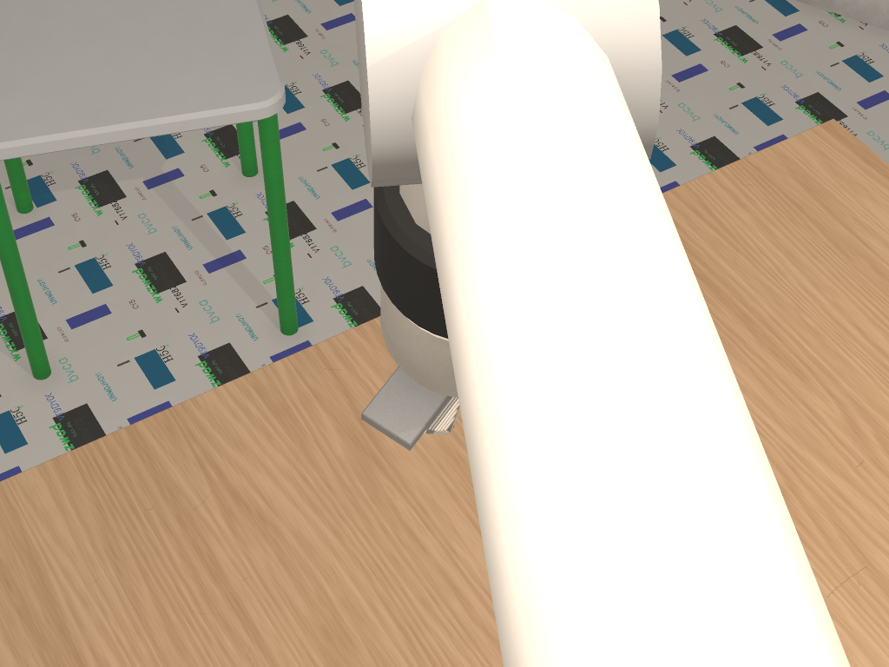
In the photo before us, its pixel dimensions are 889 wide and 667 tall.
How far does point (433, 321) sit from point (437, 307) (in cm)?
1.1

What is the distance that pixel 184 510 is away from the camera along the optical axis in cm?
108.8

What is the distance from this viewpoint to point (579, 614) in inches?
10.28

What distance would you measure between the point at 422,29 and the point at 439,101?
3.1cm

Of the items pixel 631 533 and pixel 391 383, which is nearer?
pixel 631 533

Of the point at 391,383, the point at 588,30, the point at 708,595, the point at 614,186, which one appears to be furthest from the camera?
the point at 391,383

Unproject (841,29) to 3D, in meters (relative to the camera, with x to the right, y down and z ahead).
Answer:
(0.749, -0.572, 3.007)

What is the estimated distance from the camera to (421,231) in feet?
1.729

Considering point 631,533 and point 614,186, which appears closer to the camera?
point 631,533

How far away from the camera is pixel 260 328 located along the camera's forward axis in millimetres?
2480

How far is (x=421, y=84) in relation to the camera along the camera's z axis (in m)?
0.433

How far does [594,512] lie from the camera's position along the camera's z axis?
0.276 meters

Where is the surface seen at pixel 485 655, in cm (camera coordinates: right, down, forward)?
(2.6, 20.4, 101.0)

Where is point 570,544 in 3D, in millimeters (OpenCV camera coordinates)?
(22, 36, 273)

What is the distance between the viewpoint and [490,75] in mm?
406

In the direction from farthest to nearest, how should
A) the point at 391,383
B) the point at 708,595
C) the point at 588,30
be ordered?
the point at 391,383
the point at 588,30
the point at 708,595

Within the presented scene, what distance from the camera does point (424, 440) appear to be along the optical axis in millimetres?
1129

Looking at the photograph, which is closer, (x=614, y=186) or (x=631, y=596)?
(x=631, y=596)

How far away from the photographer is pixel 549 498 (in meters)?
0.284

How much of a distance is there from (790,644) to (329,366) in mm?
937

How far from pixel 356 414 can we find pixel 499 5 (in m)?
0.731

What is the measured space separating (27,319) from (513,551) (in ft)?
6.950
